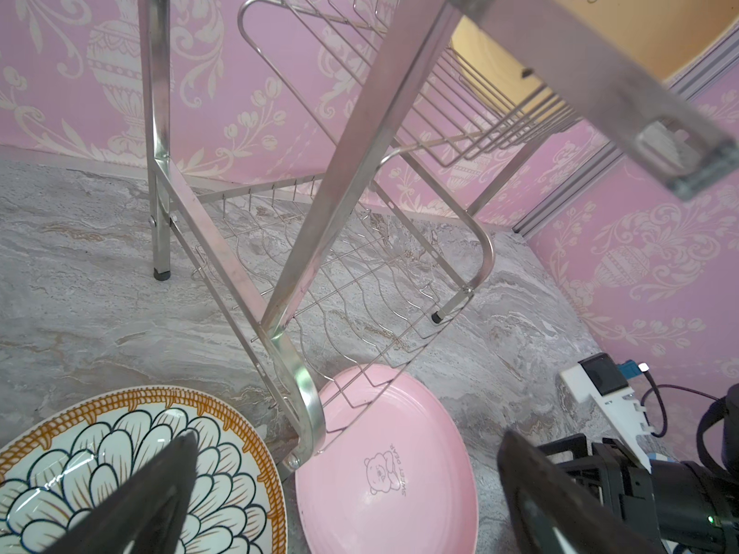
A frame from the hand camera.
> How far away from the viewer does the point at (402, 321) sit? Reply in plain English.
In this image, the depth of the point at (402, 321) is roughly 46.7 cm.
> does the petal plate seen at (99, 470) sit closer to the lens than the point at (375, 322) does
Yes.
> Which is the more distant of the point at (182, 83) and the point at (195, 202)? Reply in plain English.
Between the point at (182, 83) and the point at (195, 202), the one lying at greater depth is the point at (182, 83).
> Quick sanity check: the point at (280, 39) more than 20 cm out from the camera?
Yes.
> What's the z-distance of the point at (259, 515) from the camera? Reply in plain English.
The distance between the lens and the point at (259, 515) is 24.4 cm.
